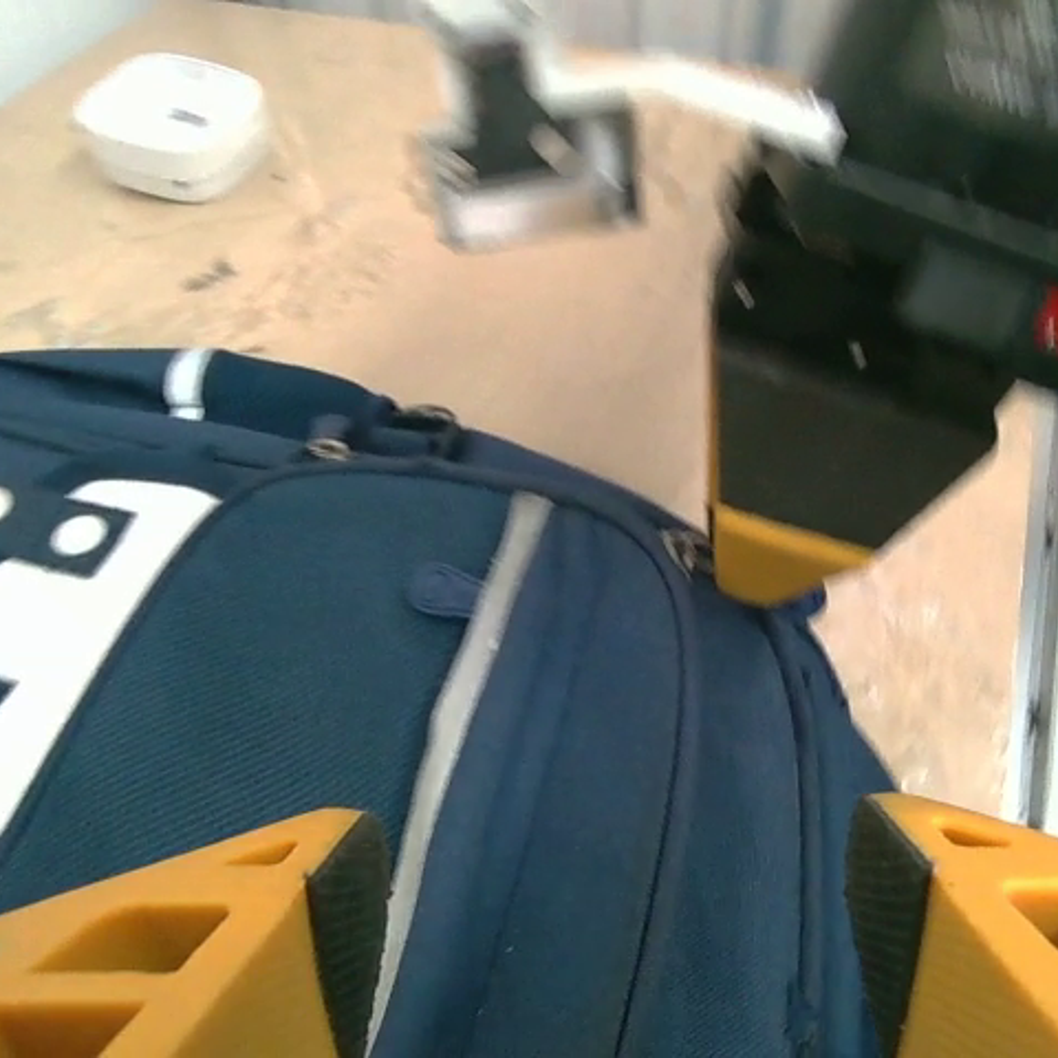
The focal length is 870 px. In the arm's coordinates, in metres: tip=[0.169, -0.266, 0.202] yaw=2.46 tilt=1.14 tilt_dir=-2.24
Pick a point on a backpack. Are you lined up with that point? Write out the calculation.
Backpack: at (225, 594)
Going straight down, the gripper lands: below the image
Offset right in the image ≈ -0.117 m
Offset up in the image ≈ 0.110 m
Image right, in the arm's axes = (cos(yaw), sin(yaw)) = (cos(2.46), sin(2.46)) = (-0.777, 0.630)
Image up, in the arm's axes = (-sin(yaw), cos(yaw)) = (-0.630, -0.777)
Move = offset right × image right + offset up × image up = -0.117 × (-0.777, 0.630) + 0.110 × (-0.630, -0.777) = (0.022, -0.159) m
Goal = tip + move = (0.169, -0.266) + (0.022, -0.159) = (0.191, -0.425) m
Distance to move = √(0.022² + (-0.159)²) = 0.161 m
Lined up (within 0.02 m)? 0.161 ≥ 0.02, so no
